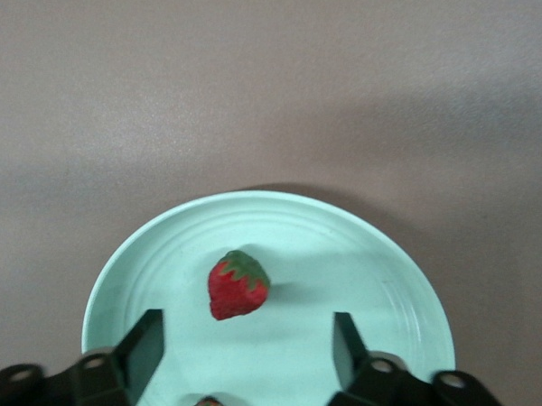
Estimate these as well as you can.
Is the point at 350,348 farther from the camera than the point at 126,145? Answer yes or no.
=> No.
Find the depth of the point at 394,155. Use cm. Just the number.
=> 18.0
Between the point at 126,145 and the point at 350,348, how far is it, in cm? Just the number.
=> 15.2
